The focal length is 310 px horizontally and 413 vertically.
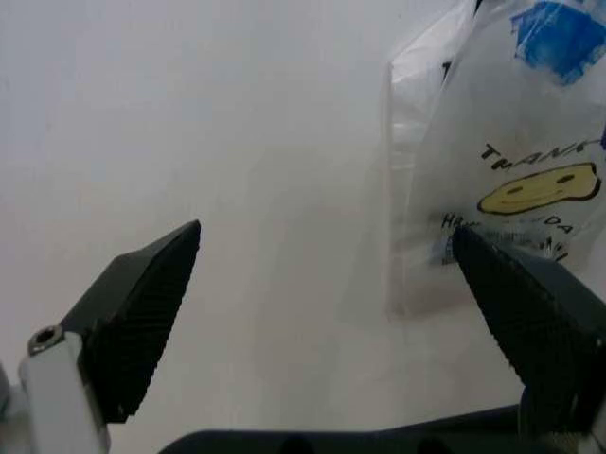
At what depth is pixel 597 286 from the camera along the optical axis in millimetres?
514

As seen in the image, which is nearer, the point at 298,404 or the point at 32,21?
the point at 32,21

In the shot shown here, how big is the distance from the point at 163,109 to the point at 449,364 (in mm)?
535

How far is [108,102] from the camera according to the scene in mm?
397

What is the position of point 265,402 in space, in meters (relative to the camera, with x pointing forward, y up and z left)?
(0.503, -0.214, 0.057)

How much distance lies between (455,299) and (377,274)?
0.132 meters

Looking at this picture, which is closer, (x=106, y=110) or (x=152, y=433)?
(x=106, y=110)

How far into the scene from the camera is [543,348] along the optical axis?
3.09 inches

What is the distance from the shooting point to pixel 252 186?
1.423ft

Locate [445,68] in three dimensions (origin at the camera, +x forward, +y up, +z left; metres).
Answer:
(0.396, 0.157, -0.189)

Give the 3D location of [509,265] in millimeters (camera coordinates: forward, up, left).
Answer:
(92, -8, -63)

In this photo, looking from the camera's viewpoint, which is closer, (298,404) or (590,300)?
(590,300)

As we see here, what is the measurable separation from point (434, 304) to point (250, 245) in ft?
0.962

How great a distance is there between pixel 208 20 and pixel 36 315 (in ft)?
1.328

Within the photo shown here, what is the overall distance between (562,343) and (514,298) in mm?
16

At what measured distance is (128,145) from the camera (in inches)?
16.13

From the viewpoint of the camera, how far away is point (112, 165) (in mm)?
413

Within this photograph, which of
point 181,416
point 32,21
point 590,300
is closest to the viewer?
point 590,300

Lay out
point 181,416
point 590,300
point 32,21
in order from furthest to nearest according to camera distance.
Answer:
point 181,416
point 32,21
point 590,300

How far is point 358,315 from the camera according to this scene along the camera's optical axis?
0.484 m

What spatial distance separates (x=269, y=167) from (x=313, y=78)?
10.8cm

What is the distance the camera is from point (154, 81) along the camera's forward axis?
397 mm

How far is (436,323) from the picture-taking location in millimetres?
498
